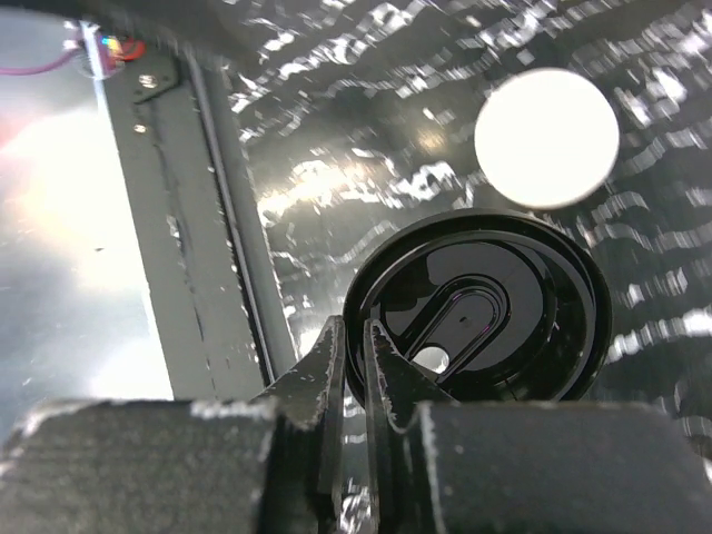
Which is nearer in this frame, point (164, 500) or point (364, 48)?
point (164, 500)

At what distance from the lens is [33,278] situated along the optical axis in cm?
56.3

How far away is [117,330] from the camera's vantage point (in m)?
0.522

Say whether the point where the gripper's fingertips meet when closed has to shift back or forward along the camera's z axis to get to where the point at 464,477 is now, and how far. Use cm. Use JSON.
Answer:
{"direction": "back", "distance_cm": 11.4}

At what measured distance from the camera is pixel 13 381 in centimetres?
57.8

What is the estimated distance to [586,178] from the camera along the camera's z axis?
0.934ft

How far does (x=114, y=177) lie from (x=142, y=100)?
9.8cm

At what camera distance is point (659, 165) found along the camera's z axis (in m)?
0.352

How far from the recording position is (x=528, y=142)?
0.295 meters

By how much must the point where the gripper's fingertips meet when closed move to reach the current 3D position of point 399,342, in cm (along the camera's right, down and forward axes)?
(1.6, 0.7, 1.1)

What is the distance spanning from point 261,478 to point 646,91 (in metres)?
0.430

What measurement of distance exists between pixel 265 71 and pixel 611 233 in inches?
14.66

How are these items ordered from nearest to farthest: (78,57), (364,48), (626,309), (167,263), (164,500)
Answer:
(164,500), (626,309), (364,48), (167,263), (78,57)

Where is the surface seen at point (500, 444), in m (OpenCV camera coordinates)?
(0.010, 0.013, 0.033)

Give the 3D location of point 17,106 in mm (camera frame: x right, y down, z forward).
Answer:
(-453, -219, 569)

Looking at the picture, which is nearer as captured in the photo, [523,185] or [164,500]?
[164,500]

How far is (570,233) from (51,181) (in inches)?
23.96

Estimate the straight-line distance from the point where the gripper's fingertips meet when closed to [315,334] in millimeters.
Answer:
303

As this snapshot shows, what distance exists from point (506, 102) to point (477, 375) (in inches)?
8.41

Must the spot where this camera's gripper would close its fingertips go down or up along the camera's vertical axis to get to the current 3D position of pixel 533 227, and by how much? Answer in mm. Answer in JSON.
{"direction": "up", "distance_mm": 33}

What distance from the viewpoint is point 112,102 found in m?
0.516

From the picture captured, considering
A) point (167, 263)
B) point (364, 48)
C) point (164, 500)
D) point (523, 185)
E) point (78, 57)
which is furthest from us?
point (78, 57)

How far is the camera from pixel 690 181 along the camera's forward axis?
13.63 inches

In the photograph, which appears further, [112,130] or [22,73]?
[22,73]

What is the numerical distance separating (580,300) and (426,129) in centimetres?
30.4

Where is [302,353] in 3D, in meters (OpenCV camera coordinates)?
(-0.060, 0.084, 0.451)

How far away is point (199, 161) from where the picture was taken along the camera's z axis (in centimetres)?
48.2
